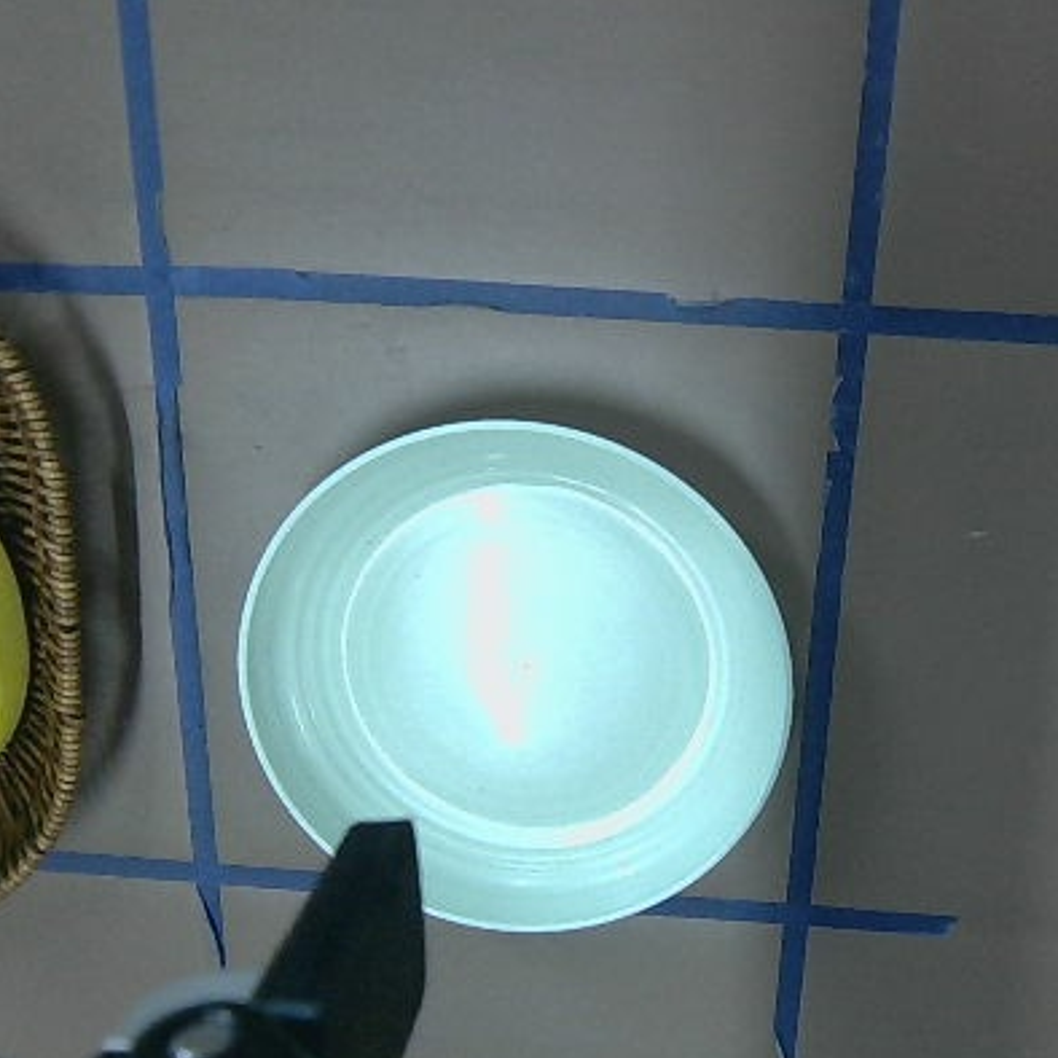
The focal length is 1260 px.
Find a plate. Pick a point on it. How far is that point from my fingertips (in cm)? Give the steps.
Where the fingertips would meet: pixel (793, 854), depth ≈ 15.9 cm
Plate: pixel (511, 645), depth ≈ 45.8 cm
Forward = object depth - fingertip depth = 45.8 - 15.9 = 29.9 cm
Right of the fingertips ≈ -8.1 cm
Down from the fingertips ≈ -0.4 cm
Total distance = √(forward² + right² + down²) = √(29.9² + (-8.1)² + (-0.4)²) = 31.0 cm
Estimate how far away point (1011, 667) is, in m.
0.46
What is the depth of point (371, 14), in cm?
39.9
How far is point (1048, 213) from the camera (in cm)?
40.9
